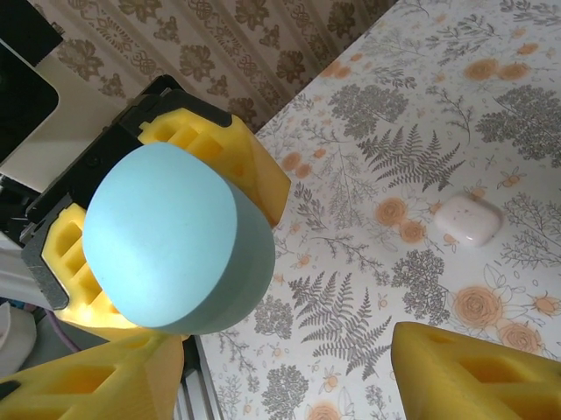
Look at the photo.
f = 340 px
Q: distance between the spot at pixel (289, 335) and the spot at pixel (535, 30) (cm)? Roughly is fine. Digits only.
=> 51
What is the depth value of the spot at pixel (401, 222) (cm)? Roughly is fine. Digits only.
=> 41
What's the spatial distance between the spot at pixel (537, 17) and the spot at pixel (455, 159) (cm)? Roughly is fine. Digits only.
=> 24
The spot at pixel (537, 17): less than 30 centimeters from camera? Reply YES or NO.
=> NO.
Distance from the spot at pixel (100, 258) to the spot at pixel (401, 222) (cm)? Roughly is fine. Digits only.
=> 38
